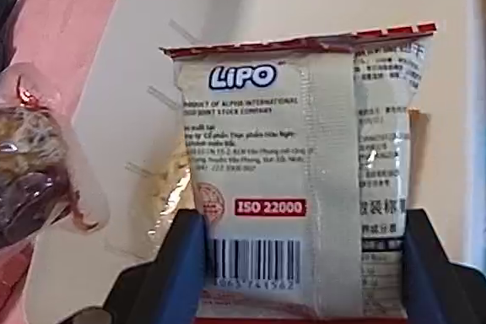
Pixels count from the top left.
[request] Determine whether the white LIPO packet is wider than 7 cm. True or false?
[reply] False.
